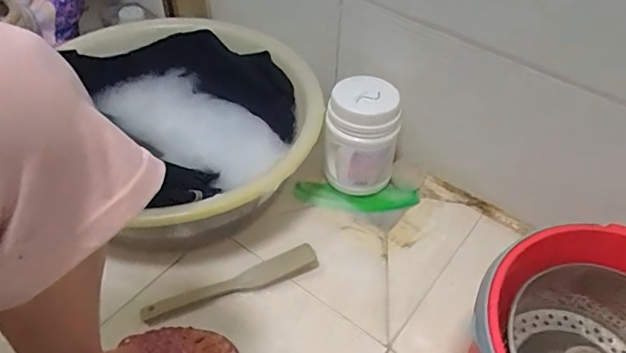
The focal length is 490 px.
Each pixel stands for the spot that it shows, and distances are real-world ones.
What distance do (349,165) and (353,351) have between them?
272 mm

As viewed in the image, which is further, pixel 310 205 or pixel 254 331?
pixel 310 205

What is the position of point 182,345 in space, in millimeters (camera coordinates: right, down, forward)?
(-149, 194, 565)

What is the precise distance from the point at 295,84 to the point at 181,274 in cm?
33.1

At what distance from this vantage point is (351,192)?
0.772m

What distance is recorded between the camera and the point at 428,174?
790mm

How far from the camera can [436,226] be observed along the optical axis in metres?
0.745

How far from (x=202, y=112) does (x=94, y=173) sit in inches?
20.93

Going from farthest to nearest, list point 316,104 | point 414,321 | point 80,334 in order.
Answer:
point 316,104
point 414,321
point 80,334

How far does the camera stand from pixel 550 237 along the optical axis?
461 millimetres

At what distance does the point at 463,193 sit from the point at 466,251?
0.352 feet

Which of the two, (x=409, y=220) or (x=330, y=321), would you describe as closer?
(x=330, y=321)

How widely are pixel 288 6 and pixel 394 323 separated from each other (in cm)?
52.4

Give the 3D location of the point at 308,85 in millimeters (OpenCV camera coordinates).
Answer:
(-5, -139, 756)

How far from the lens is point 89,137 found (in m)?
0.281

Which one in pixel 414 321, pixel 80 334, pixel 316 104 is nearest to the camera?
pixel 80 334

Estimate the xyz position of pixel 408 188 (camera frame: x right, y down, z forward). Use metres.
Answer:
(0.158, 0.020, 0.800)

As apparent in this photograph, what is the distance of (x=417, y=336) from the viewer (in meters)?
0.604

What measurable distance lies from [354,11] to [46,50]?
517 mm

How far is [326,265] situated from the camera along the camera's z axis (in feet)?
2.273

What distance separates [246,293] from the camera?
642mm

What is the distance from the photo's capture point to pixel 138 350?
0.551m

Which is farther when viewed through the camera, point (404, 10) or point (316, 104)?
point (316, 104)
